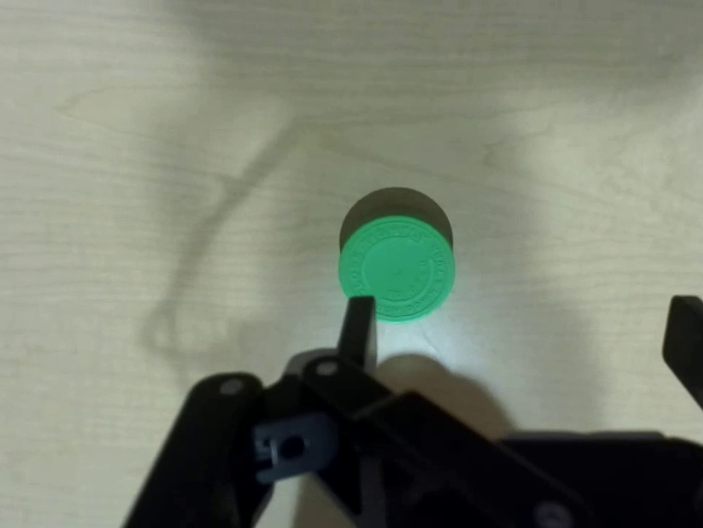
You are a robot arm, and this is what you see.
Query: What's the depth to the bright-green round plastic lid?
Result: about 311 millimetres
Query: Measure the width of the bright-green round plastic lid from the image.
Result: about 67 millimetres
